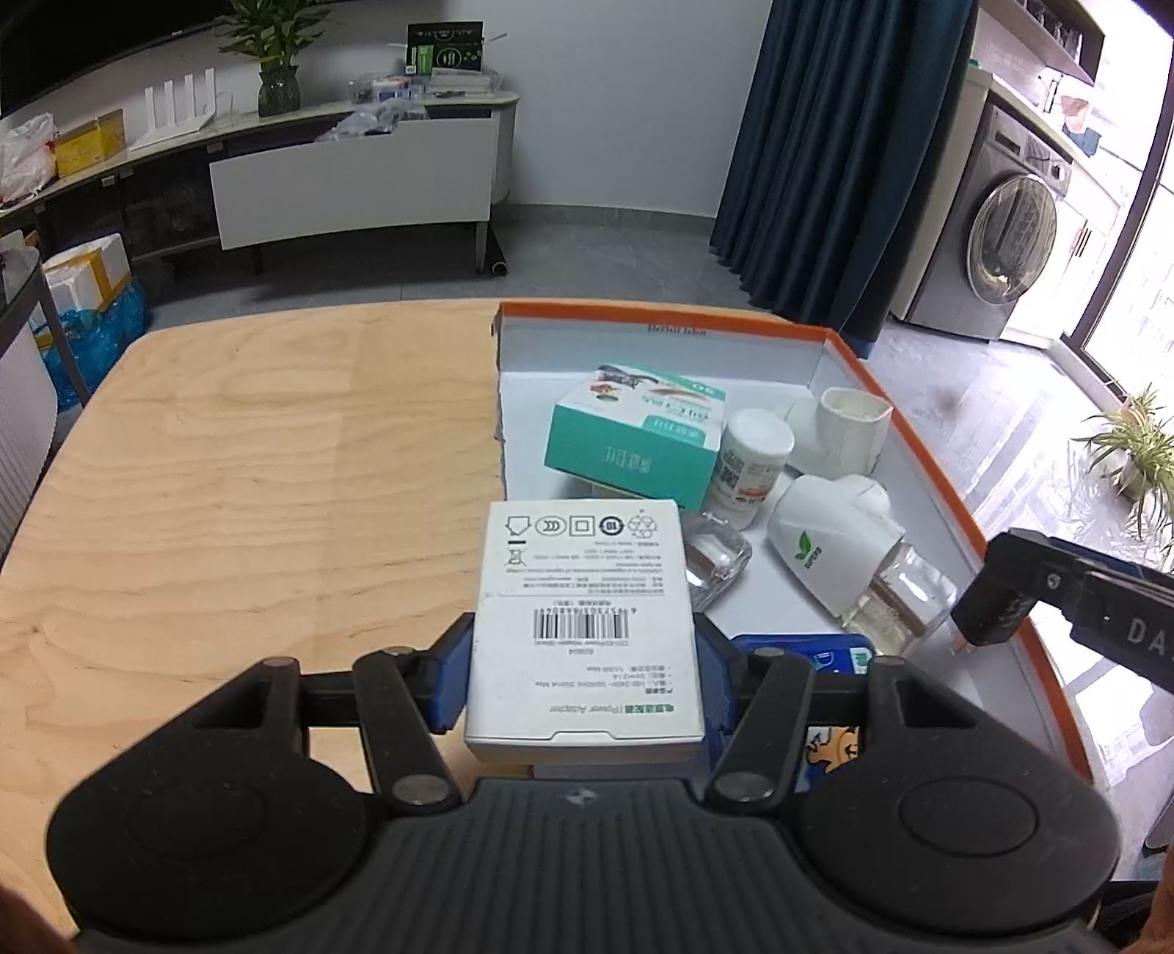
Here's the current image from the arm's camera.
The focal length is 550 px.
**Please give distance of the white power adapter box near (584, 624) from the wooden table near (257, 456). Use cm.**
It comes to 23.1 cm.

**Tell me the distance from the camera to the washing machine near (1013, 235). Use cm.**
127.3 cm from the camera.

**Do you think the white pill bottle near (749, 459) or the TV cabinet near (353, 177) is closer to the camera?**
The white pill bottle sits closer.

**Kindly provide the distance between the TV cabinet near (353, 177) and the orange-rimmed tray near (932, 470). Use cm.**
Roughly 112.1 cm.

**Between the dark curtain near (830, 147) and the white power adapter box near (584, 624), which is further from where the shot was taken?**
The dark curtain sits farther back.

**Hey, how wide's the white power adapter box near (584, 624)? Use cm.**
Just about 5.5 cm.

